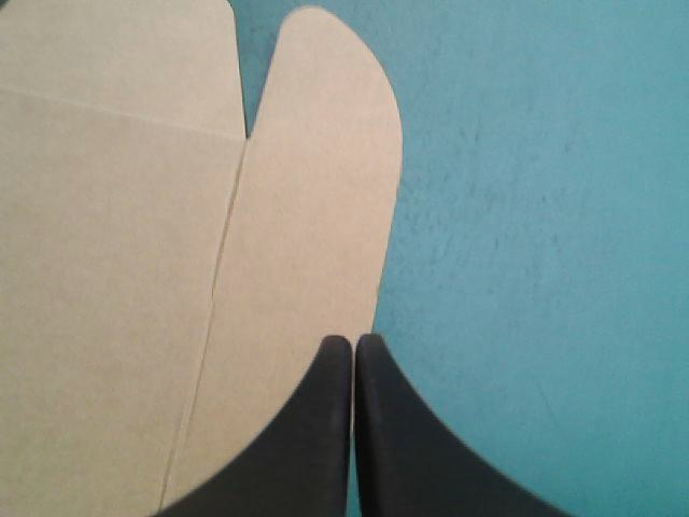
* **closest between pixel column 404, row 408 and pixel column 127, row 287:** pixel column 404, row 408
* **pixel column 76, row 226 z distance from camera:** 32.5 centimeters
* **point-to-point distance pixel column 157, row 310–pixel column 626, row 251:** 29.9 centimeters
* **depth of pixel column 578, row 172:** 35.5 centimeters
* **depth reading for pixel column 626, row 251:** 35.0 centimeters
